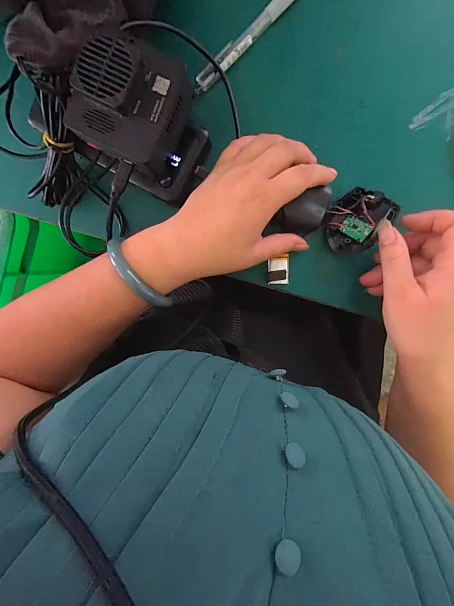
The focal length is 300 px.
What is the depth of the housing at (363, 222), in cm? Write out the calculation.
Endpoints: (326, 217), (397, 217)
Real size ≈ 6.6 cm
Size in pixels = 397 - 326 = 71 px
Depth = focal length * real size / size in pixels = 300 * 6.6 / 71 = 27.9 cm
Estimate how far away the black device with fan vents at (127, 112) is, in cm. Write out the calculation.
Endpoints: (71, 71), (188, 124)
Real size ≈ 10.2 cm
Size in pixels = sqrt((188 - 71)^2 + (124 - 71)^2) = 128 px
Depth = focal length * real size / size in pixels = 300 * 10.2 / 128 = 23.9 cm
